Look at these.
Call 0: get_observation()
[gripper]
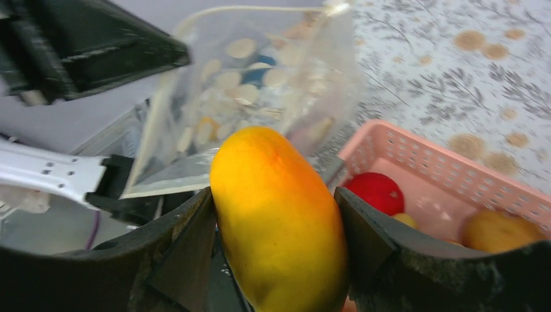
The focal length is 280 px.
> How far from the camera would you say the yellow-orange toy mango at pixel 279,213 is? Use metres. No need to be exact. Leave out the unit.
0.11
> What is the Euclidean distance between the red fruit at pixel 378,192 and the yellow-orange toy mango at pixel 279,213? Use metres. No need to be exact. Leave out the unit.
0.22
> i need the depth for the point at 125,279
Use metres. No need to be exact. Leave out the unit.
0.06
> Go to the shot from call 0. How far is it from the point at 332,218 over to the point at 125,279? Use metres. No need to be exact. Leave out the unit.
0.08
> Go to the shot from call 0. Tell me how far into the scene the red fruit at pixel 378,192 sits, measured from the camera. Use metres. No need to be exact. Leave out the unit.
0.30
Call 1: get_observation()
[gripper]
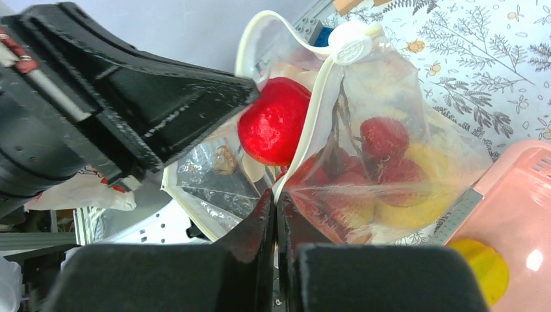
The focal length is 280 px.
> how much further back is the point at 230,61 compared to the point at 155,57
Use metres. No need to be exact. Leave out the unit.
0.41
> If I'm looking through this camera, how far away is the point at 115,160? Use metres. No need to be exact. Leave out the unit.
0.16
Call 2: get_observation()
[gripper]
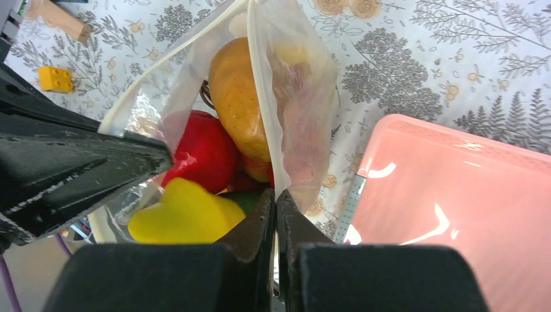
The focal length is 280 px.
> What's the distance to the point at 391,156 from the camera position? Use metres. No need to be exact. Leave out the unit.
0.34
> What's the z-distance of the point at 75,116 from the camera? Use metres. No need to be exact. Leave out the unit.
0.15
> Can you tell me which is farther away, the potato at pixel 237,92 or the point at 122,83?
point at 122,83
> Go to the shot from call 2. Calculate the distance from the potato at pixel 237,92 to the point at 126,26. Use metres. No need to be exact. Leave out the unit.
0.32
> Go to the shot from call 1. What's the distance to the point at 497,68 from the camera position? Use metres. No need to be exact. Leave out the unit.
0.34
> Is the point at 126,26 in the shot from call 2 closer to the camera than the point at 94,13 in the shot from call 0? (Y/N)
N
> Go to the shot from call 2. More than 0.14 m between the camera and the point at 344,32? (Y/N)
Y
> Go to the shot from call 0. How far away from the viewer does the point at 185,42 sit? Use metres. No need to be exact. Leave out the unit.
0.20
